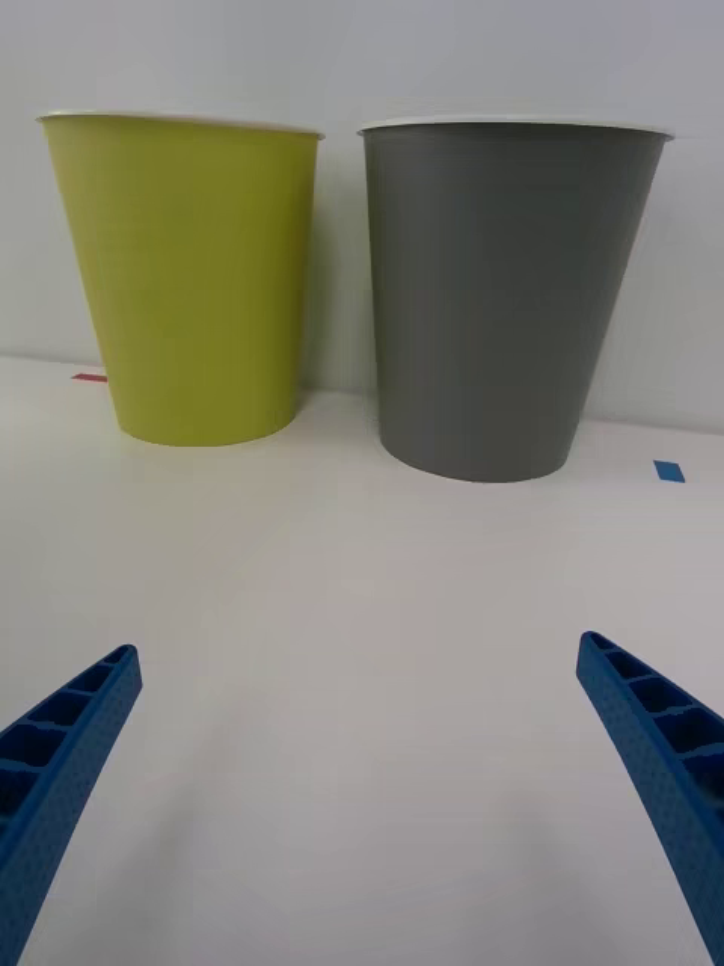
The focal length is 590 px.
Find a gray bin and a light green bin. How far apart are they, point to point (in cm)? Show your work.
Gray bin: at (496, 283), depth: about 36.5 cm
Light green bin: at (195, 266), depth: about 40.5 cm
Offset in the image plane: about 20.0 cm
Depth offset = 40.5 - 36.5 = 4.0 cm
Straight-line distance = sqrt(offset in the image plane^2 + depth offset^2) = sqrt(20.0^2 + 4.0^2) = 20.4 cm
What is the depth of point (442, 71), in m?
0.46
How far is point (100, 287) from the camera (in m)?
0.42
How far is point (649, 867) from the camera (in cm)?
18.9
